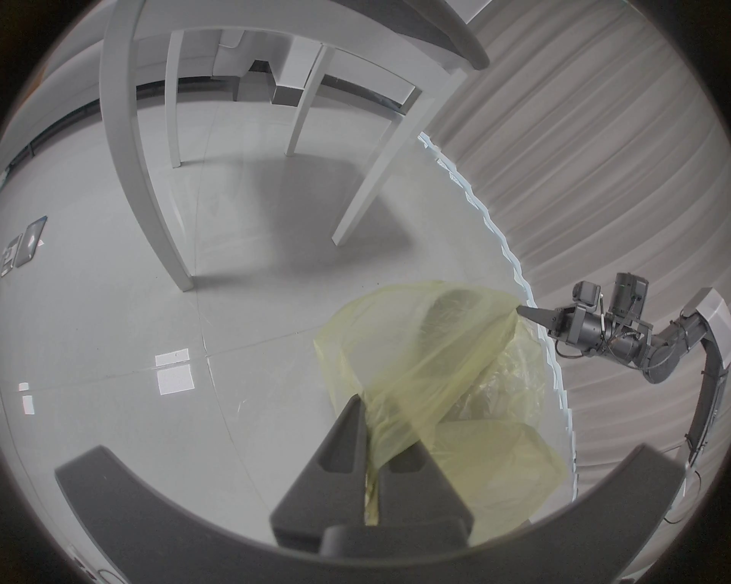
| point (447, 218) depth (from camera) | 33.1 inches |
| depth gap point (482, 269) vs point (253, 330) | 19.7 inches |
| camera depth of point (536, 267) | 38.2 inches |
| camera-to-point (506, 223) distance | 43.4 inches |
| closer to camera (point (332, 223) vs point (398, 185)) | Point (332, 223) |
